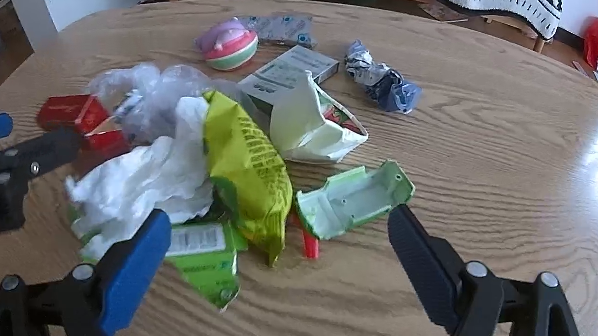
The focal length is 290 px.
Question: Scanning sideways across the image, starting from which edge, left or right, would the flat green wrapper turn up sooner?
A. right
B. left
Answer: B. left

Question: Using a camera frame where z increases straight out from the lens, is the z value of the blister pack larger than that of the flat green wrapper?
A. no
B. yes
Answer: B. yes

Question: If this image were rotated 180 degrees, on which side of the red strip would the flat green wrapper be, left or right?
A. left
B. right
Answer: B. right

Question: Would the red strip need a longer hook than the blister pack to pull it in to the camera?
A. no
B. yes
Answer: A. no

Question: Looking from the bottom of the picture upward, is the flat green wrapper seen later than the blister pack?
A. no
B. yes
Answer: A. no

